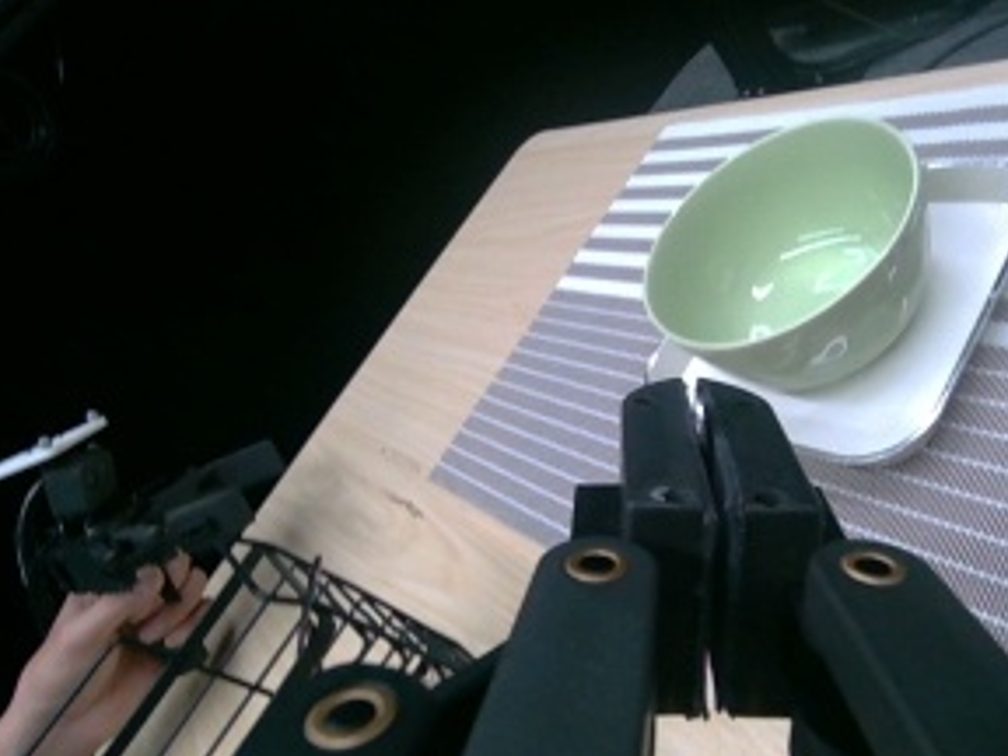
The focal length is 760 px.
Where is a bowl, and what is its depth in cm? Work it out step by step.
Position in the image: (785, 274)
Endpoints: (652, 253), (925, 253)
Apparent size = 925 - 652 = 273 px
Real size ~ 11.7 cm
Distance = focal length * real size / apparent size = 760 * 11.7 / 273 = 32.6 cm
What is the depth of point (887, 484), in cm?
28.8
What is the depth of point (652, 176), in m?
0.523
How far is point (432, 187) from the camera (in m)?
1.276
